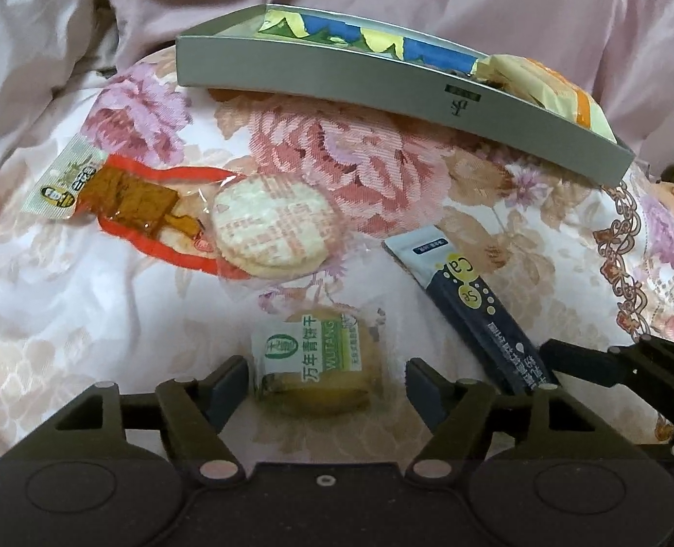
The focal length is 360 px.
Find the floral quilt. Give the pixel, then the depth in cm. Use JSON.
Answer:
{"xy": [55, 332], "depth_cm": 13.6}

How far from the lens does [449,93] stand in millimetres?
197

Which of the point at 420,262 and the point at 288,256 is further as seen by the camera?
the point at 420,262

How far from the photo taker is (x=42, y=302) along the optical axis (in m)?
0.147

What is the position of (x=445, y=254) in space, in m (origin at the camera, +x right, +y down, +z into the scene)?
(0.067, -0.012, 0.218)

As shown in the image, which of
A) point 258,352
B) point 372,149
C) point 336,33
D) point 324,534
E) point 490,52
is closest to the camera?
point 324,534

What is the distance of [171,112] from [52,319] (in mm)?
176

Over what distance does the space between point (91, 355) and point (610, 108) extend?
31.53 inches

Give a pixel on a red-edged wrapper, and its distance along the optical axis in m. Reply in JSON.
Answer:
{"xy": [128, 201], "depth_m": 0.200}

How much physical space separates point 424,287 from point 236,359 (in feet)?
0.398

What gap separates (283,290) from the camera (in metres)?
0.193

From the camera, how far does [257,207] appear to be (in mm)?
199

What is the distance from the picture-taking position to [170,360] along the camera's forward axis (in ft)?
0.491

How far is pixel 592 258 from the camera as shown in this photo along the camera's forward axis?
10.35 inches

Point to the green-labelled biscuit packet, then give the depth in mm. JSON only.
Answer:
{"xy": [320, 366], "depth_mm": 141}

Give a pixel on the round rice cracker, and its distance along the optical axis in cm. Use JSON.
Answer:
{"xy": [271, 227], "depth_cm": 19.1}

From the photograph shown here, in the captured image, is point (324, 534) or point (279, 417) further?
point (279, 417)

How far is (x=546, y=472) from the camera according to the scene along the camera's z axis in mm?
51

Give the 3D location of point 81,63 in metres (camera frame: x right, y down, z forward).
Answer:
(-0.271, -0.228, 0.268)

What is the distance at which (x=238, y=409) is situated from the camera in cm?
14.3

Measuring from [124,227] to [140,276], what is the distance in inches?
1.61
